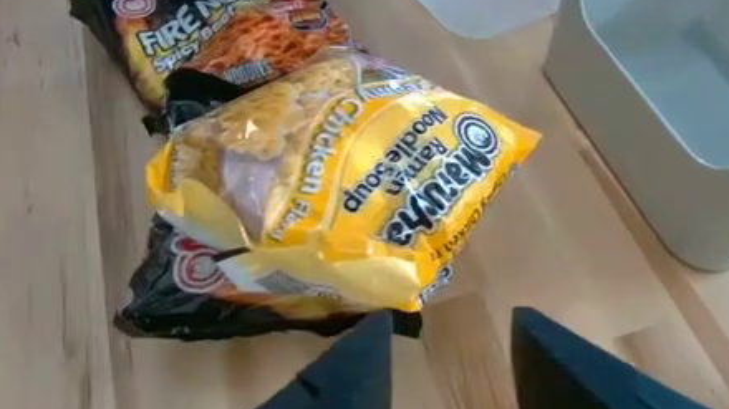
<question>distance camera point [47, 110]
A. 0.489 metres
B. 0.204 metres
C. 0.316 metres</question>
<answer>C. 0.316 metres</answer>
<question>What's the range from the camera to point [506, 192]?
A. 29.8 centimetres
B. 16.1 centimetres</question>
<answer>A. 29.8 centimetres</answer>
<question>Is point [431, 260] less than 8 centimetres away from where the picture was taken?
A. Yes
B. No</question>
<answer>B. No</answer>
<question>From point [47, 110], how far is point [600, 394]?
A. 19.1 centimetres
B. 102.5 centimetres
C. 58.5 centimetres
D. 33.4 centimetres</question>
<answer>D. 33.4 centimetres</answer>
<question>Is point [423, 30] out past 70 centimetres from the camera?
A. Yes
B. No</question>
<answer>B. No</answer>
